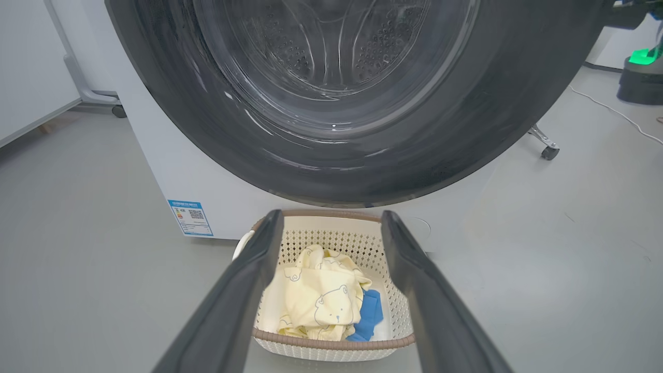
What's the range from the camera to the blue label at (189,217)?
512 millimetres.
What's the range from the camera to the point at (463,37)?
284 millimetres.
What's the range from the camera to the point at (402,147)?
353 millimetres.
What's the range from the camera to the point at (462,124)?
323 millimetres.
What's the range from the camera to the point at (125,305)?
456 millimetres.
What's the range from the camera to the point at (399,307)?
442 millimetres.
